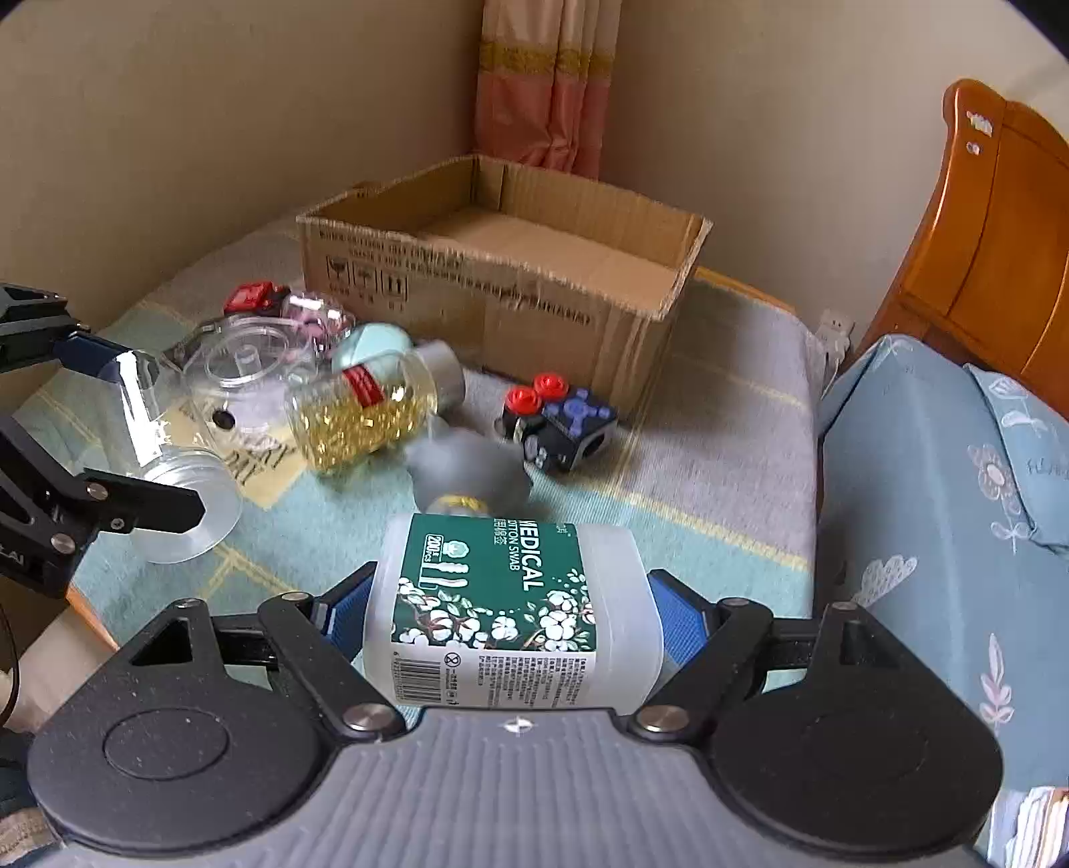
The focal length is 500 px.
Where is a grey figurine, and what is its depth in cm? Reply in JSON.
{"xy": [462, 471], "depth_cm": 20.8}
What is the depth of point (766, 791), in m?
0.039
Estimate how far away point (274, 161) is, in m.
0.477
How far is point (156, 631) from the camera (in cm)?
6.9
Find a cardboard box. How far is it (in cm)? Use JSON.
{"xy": [510, 233], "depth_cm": 44.9}
